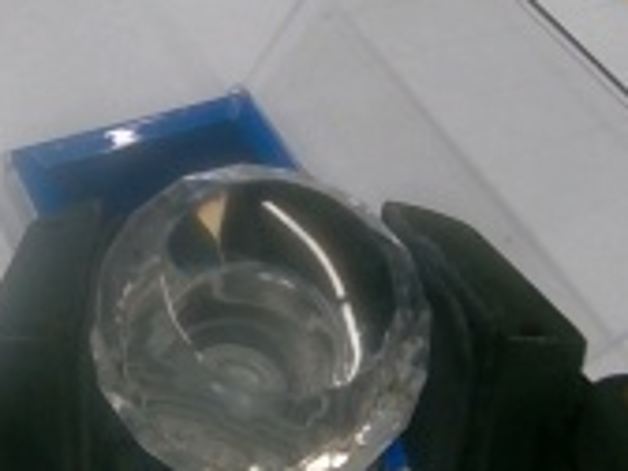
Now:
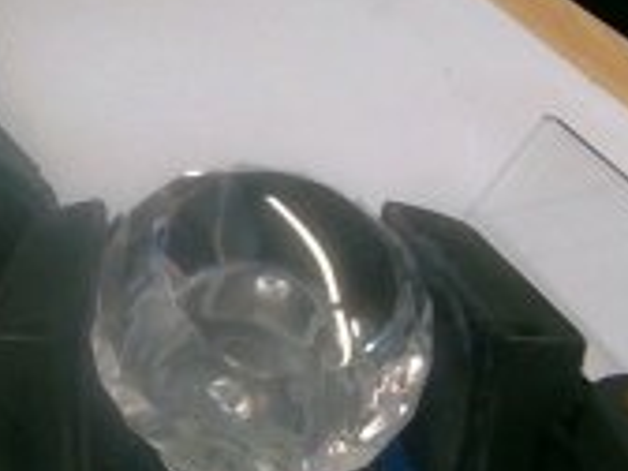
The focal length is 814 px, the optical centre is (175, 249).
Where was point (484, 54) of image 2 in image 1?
out of view
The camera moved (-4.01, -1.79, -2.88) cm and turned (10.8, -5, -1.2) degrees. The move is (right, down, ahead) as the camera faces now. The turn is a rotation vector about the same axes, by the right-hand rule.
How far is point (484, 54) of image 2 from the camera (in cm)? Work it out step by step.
Match in image 1: out of view, so can't triangulate
Depth ≈ 47.7 cm
